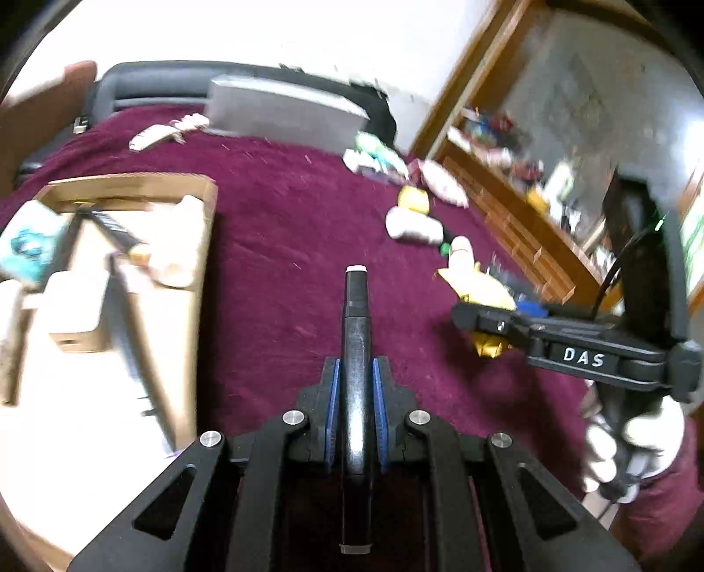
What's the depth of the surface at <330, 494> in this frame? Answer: 123mm
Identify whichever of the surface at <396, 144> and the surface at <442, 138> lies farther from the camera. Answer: the surface at <396, 144>
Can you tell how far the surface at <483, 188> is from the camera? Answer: 1068mm
